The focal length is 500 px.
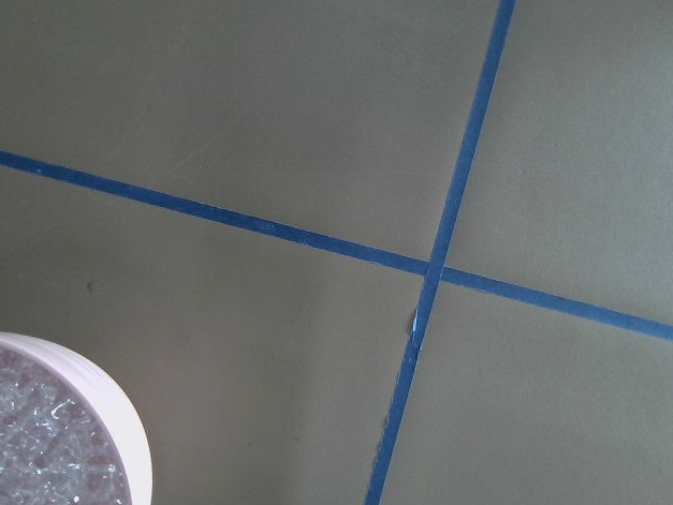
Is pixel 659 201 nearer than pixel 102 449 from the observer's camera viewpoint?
No

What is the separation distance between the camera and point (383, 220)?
1.141ft

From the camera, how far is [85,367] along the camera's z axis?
28.8 centimetres

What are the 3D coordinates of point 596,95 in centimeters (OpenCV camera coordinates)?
(17.9, -10.8, 34.1)

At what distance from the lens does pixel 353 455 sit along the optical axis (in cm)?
35.1

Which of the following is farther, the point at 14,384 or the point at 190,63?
the point at 190,63

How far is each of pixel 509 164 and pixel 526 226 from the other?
0.147 ft

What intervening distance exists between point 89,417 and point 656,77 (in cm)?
44.0

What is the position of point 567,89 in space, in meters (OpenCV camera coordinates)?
(0.159, -0.113, 0.341)

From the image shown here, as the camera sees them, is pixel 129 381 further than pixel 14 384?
Yes

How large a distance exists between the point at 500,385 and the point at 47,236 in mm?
339

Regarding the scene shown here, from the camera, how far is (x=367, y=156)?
1.140 ft

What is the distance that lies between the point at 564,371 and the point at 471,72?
0.218 metres

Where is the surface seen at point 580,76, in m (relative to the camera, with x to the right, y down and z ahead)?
(0.168, -0.122, 0.341)

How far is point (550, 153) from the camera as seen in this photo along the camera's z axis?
1.124ft

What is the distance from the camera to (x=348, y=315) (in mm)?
350

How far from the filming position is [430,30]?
34.4cm

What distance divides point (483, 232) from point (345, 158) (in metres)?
0.110

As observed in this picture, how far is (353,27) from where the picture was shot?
34.6 centimetres

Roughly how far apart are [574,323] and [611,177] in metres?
0.104

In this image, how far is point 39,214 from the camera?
0.357 metres
